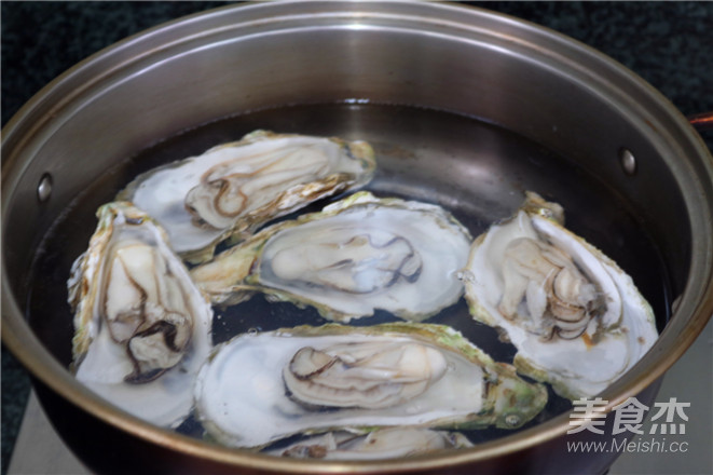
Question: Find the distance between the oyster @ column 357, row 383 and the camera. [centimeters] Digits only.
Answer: 48.0

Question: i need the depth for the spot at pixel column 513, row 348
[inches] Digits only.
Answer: 19.7

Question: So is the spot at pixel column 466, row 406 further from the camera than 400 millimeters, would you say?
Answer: yes

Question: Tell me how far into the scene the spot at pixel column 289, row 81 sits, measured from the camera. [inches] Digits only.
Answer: 23.8

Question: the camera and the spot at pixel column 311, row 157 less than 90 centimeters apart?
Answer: yes

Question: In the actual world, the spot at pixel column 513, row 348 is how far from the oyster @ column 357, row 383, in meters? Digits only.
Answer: 0.064

